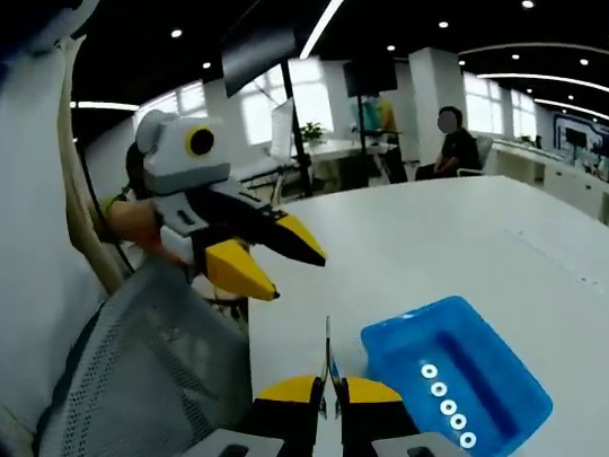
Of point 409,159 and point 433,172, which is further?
point 409,159

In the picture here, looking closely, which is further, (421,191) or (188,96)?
(188,96)

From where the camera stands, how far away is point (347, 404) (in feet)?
0.23

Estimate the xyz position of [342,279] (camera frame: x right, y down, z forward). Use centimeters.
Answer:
(5.8, 7.9, 36.1)

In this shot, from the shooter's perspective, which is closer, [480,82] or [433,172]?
[433,172]

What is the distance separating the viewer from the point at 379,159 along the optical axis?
2.12m

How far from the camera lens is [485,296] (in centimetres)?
25.8

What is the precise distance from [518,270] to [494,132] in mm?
5557

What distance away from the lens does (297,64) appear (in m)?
3.53

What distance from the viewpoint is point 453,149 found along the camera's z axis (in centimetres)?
162.8

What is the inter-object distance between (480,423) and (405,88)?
15.999 feet

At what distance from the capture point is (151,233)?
0.19 m

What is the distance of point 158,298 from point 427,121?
4.13m

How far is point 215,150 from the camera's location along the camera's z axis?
190 mm

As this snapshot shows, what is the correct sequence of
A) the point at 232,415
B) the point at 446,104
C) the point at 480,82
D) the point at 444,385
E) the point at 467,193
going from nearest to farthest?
the point at 444,385 → the point at 232,415 → the point at 467,193 → the point at 446,104 → the point at 480,82

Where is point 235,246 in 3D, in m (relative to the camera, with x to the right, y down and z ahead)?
(-0.042, 0.010, 0.140)

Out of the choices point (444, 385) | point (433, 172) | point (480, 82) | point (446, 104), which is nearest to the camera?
point (444, 385)

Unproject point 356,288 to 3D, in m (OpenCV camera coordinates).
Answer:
(0.076, 0.087, 0.335)

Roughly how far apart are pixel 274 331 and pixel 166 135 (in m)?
0.25

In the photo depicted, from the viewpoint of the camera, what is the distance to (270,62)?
2.193 feet

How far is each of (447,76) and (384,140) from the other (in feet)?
6.98

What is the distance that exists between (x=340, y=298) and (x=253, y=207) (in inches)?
7.85

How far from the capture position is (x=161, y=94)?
3.31 m
